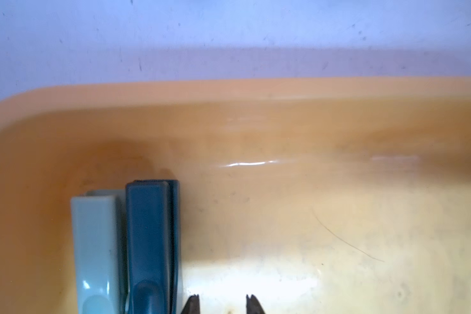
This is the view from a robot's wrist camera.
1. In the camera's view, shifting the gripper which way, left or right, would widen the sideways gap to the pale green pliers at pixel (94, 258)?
right
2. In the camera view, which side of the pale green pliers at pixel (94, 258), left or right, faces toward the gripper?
right
